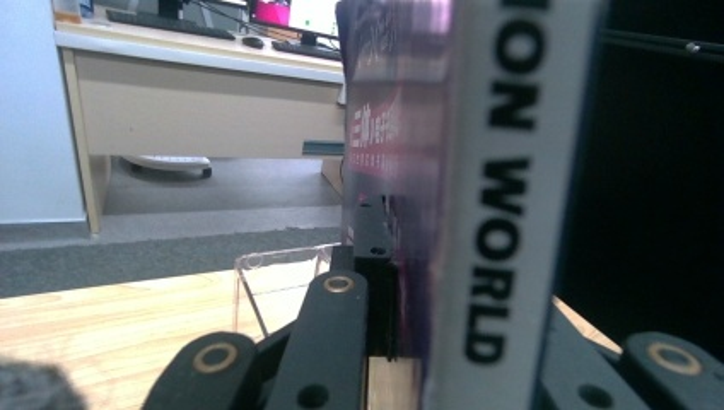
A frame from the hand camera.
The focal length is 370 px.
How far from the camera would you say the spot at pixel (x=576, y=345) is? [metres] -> It's roughly 0.062 metres from the lens.
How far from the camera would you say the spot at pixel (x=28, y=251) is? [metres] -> It's roughly 1.251 metres from the lens.
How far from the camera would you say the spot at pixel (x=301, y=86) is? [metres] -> It's roughly 1.472 metres from the lens.
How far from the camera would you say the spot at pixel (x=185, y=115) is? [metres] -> It's roughly 1.348 metres from the lens.
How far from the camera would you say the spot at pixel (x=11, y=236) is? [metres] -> It's roughly 1.275 metres from the lens.
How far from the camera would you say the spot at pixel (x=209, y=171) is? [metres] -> It's roughly 1.963 metres from the lens.
